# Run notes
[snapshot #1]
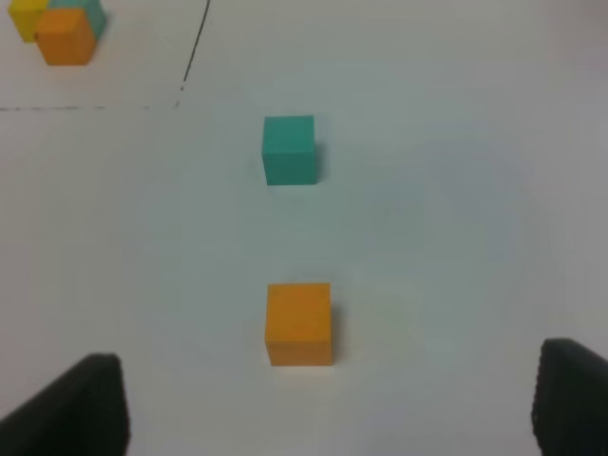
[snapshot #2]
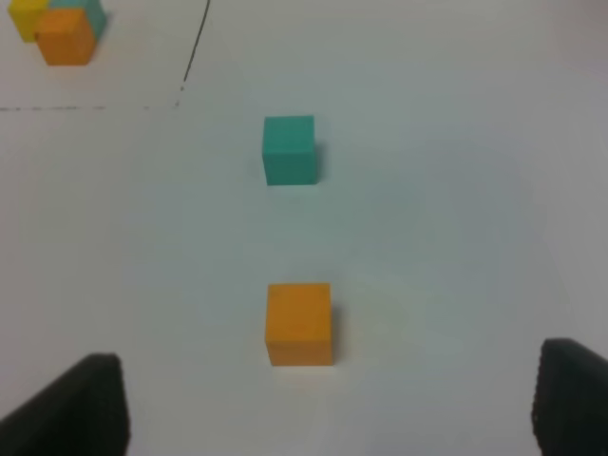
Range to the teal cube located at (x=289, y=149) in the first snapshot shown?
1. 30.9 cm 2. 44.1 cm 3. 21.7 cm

2

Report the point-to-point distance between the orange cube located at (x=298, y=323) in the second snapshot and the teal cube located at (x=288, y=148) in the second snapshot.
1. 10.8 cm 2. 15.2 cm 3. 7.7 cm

2

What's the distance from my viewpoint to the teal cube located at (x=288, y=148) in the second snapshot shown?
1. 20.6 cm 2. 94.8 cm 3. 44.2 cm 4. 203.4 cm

3

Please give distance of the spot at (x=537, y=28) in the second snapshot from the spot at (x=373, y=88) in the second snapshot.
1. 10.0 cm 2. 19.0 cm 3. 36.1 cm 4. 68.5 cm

2

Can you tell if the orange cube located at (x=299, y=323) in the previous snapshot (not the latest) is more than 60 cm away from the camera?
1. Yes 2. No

2

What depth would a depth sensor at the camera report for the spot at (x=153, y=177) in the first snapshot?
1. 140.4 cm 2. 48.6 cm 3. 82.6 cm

2

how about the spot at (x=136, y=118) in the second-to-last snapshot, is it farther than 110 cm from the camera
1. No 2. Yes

1

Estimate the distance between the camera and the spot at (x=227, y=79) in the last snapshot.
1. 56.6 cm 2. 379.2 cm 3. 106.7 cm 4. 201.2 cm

1

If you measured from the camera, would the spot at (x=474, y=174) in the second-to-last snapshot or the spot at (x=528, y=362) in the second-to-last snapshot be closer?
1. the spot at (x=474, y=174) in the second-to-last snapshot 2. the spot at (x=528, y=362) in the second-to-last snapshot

2

